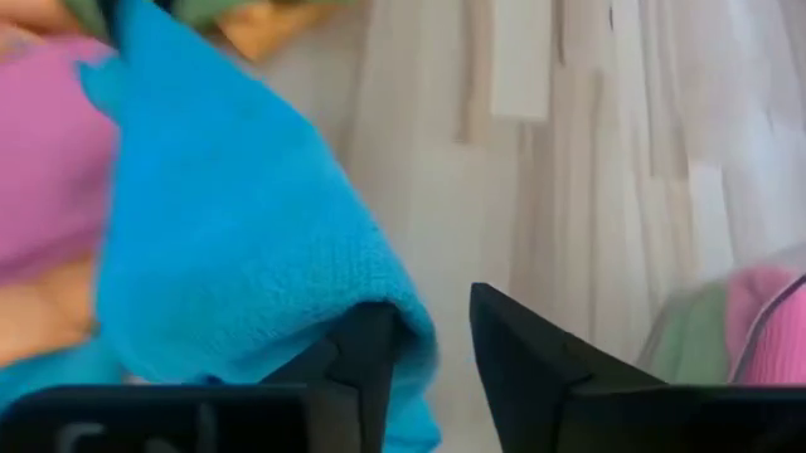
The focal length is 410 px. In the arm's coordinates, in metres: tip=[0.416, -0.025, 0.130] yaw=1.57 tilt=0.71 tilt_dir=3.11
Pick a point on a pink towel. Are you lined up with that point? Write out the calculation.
Pink towel: pixel (57, 134)
Spot straight below the gripper: (416, 340)
Gap right in the picture ≈ -0.191 m
Gap up in the picture ≈ 0.100 m
Picture right, in the arm's axes = (cos(yaw), sin(yaw)) = (cos(1.57), sin(1.57)) = (0.001, 1.000)
Picture up, in the arm's axes = (-sin(yaw), cos(yaw)) = (-1.000, 0.001)
Move = gap right × picture right + gap up × picture up = -0.191 × (0.001, 1.000) + 0.100 × (-1.000, 0.001) = (-0.100, -0.191) m
Target = tip + move = (0.416, -0.025) + (-0.100, -0.191) = (0.316, -0.216) m
Distance to move = √((-0.100)² + (-0.191)²) = 0.216 m
Lined up (within 0.02 m)? 0.216 ≥ 0.02, so no
